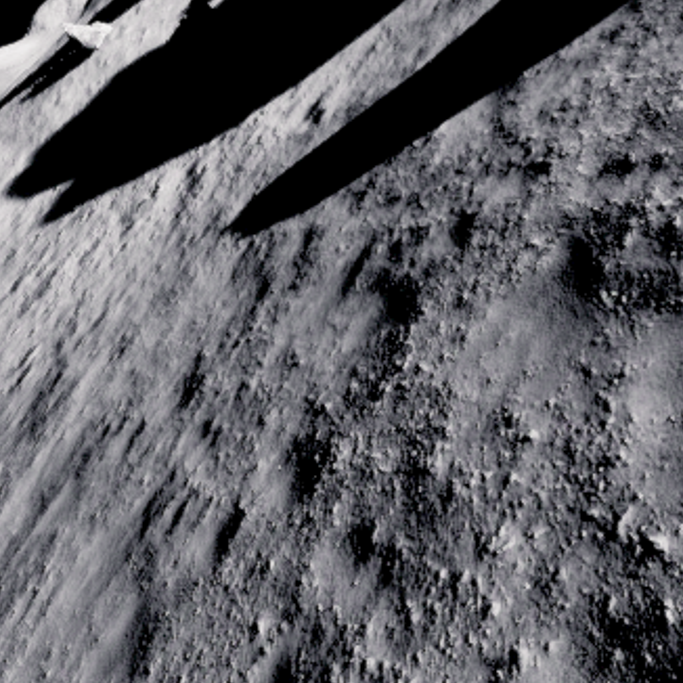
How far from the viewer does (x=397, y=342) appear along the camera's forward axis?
6904 mm

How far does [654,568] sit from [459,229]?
5.03m

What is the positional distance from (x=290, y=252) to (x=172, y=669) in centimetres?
698

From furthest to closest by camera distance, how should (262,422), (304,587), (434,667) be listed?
1. (262,422)
2. (304,587)
3. (434,667)

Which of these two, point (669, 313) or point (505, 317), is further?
point (505, 317)

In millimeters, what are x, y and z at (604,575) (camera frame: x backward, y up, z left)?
(-3464, -1262, -1428)

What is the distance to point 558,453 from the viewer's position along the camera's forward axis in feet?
14.0

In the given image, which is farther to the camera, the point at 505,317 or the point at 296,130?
the point at 296,130

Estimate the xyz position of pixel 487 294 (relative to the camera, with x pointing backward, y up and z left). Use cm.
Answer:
(-625, 45, -141)

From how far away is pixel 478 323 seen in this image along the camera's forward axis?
6015mm

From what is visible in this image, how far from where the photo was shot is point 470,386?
5.48 meters

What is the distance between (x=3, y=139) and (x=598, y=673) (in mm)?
36254

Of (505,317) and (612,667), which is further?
(505,317)

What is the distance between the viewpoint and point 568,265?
5599 millimetres

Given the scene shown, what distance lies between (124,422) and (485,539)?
8.03 m

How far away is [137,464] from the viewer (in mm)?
9564

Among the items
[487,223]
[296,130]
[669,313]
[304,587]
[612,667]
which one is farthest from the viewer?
[296,130]

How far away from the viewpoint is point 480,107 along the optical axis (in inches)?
388

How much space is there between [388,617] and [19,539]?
7.98 metres

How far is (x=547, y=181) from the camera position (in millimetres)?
6892

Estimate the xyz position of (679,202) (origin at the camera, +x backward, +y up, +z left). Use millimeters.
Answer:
(-5061, 1120, -2720)

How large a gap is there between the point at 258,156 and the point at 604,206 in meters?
12.7

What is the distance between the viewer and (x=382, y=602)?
15.0 feet
